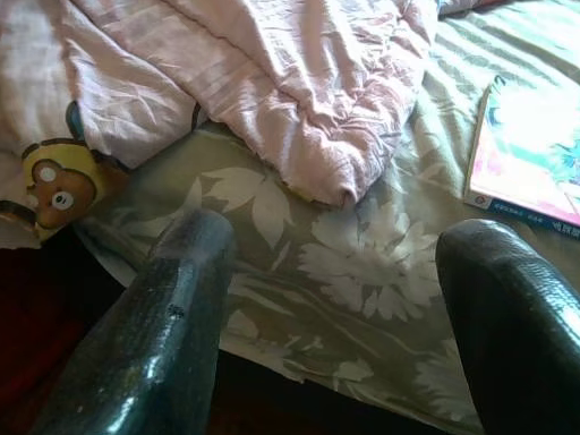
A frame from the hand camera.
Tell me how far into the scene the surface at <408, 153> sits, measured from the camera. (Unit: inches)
Close to 14.2 inches.
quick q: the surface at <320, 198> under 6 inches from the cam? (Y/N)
N
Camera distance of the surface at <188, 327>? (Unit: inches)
Depth: 2.6 inches.
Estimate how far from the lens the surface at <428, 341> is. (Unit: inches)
That's 14.2 inches.
